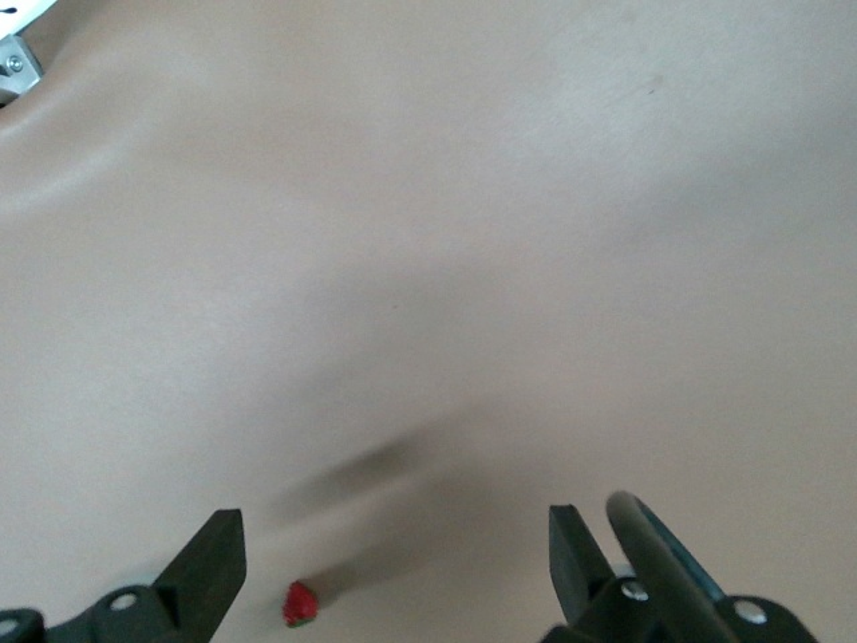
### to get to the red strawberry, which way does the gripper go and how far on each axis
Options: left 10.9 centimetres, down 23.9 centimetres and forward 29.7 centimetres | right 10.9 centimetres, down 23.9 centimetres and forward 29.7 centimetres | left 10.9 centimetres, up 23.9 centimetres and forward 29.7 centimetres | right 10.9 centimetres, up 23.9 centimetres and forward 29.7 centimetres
left 10.9 centimetres, down 23.9 centimetres and forward 29.7 centimetres

